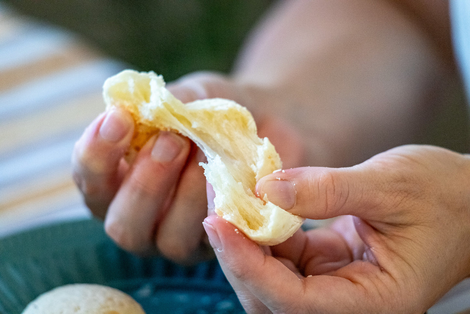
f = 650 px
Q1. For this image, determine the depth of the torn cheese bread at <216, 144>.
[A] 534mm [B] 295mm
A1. [B] 295mm

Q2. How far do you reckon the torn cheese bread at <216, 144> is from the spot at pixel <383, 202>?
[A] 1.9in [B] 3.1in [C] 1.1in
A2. [B] 3.1in

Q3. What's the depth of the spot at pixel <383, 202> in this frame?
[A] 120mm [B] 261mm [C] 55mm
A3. [B] 261mm

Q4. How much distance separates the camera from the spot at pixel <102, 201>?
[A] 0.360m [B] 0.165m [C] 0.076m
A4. [A] 0.360m

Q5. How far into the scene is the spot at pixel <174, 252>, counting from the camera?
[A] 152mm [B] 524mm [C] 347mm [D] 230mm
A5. [C] 347mm

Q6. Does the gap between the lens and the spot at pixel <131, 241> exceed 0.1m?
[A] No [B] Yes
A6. [B] Yes

